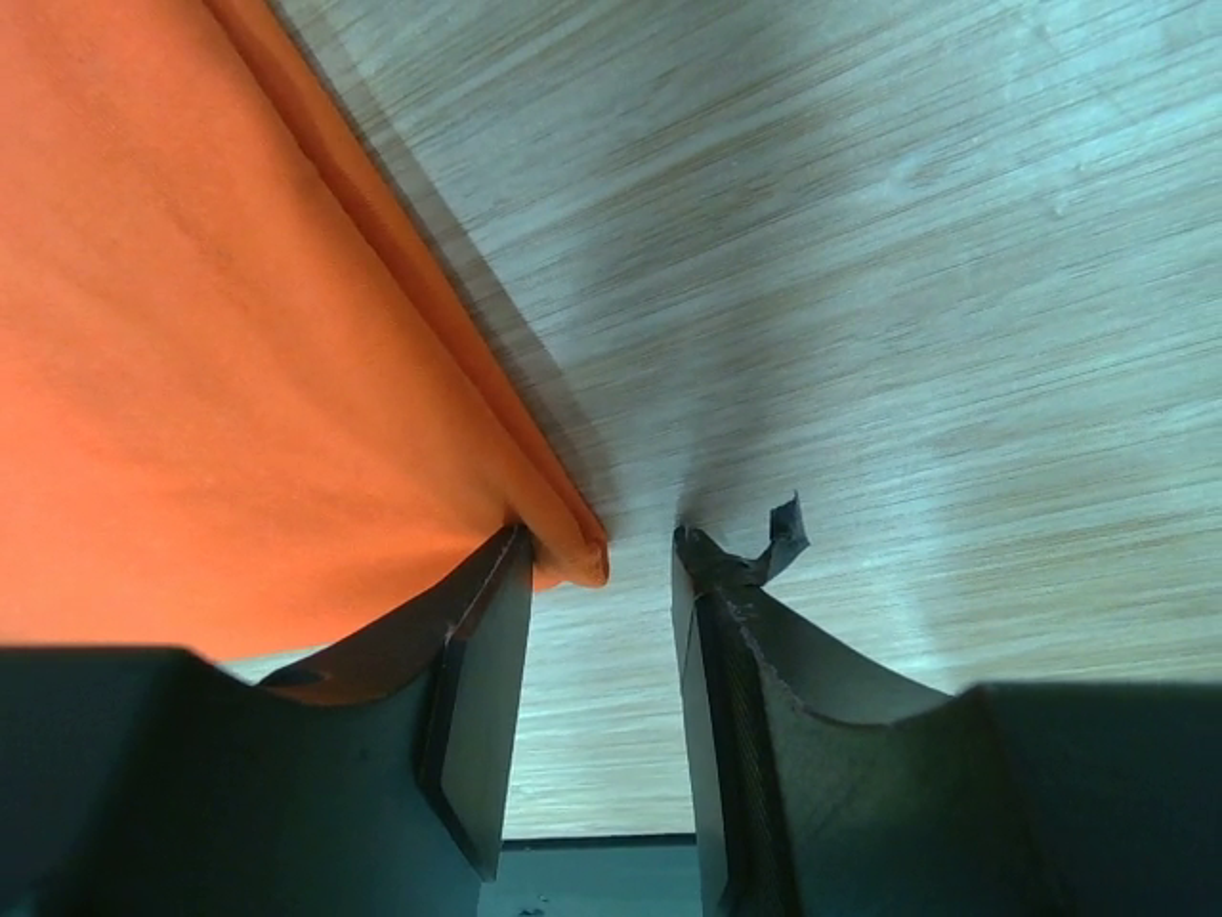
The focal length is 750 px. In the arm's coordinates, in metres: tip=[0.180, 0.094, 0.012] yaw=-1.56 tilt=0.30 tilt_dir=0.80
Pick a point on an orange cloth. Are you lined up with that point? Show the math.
Orange cloth: pixel (264, 428)
Spot straight below the gripper: (599, 547)
Error right in the image ≈ -0.063 m
Error up in the image ≈ 0.024 m
Image right, in the arm's axes = (cos(yaw), sin(yaw)) = (cos(-1.56), sin(-1.56)) = (0.011, -1.000)
Image up, in the arm's axes = (-sin(yaw), cos(yaw)) = (1.000, 0.011)
Move = error right × image right + error up × image up = -0.063 × (0.011, -1.000) + 0.024 × (1.000, 0.011) = (0.023, 0.063) m
Target = tip + move = (0.180, 0.094) + (0.023, 0.063) = (0.203, 0.157) m
Length of the move = √(0.023² + 0.063²) = 0.067 m
Lined up (within 0.02 m)? 0.067 ≥ 0.02, so no
